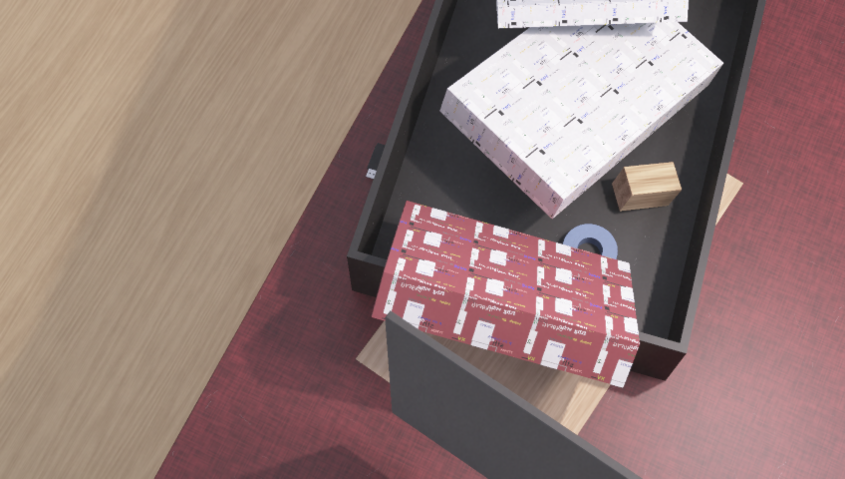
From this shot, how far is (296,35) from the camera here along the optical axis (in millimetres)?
2497

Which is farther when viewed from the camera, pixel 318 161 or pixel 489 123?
pixel 318 161

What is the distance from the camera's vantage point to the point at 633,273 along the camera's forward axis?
1.48 meters

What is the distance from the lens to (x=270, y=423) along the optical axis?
1413 mm

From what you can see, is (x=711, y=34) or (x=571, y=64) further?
(x=711, y=34)

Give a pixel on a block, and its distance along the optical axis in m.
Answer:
(646, 186), 1.467 m

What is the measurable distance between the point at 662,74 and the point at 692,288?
0.943 ft

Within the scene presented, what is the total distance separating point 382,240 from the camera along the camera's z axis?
4.910ft

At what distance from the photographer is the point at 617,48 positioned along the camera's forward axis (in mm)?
1480

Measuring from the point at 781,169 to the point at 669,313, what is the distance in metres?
0.26

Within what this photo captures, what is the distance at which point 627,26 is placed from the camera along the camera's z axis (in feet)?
4.92

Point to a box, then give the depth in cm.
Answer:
(576, 101), 143.2 cm

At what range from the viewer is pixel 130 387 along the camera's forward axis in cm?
221.5

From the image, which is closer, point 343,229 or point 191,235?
point 343,229

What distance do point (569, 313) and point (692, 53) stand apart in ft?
1.39

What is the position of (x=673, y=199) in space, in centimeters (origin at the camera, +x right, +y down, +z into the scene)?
(31.8, -5.1, 149.8)

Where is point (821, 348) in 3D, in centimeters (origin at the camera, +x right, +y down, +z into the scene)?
(49.0, 13.4, 145.1)

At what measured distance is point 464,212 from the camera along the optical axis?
4.960 feet

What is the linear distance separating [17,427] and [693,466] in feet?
4.37
